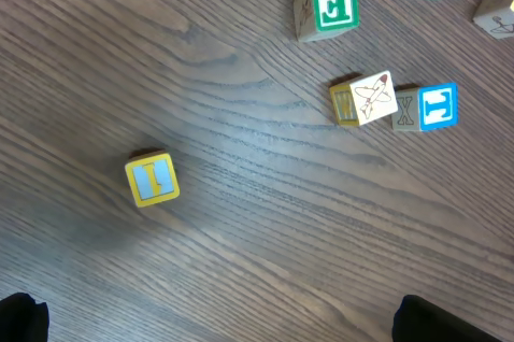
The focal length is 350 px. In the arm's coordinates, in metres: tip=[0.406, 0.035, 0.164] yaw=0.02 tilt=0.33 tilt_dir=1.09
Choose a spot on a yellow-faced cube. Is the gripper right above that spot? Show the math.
Yellow-faced cube: at (150, 170)
Spot straight below the gripper: (169, 199)
Error right in the image: about -0.014 m
Error up in the image: about 0.024 m
Image right, in the arm's axes = (cos(yaw), sin(yaw)) = (cos(0.02), sin(0.02)) = (1.000, 0.020)
Image up, in the arm's axes = (-sin(yaw), cos(yaw)) = (-0.020, 1.000)
Move = error right * image right + error up * image up = -0.014 * (1.000, 0.020) + 0.024 * (-0.020, 1.000) = (-0.014, 0.024) m
Target = tip + move = (0.406, 0.035) + (-0.014, 0.024) = (0.392, 0.059) m
Length of the move = sqrt((-0.014)^2 + 0.024^2) = 0.028 m
Lined up (within 0.02 m)? 0.028 >= 0.02, so no
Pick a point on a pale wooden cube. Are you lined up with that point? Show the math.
Pale wooden cube: at (327, 14)
Spot straight below the gripper: (169, 199)
Error right in the image: about 0.100 m
Error up in the image: about 0.124 m
Image right, in the arm's axes = (cos(yaw), sin(yaw)) = (cos(0.02), sin(0.02)) = (1.000, 0.020)
Image up, in the arm's axes = (-sin(yaw), cos(yaw)) = (-0.020, 1.000)
Move = error right * image right + error up * image up = 0.100 * (1.000, 0.020) + 0.124 * (-0.020, 1.000) = (0.098, 0.126) m
Target = tip + move = (0.406, 0.035) + (0.098, 0.126) = (0.504, 0.161) m
Length of the move = sqrt(0.098^2 + 0.126^2) = 0.160 m
Lined up (within 0.02 m)? 0.160 >= 0.02, so no
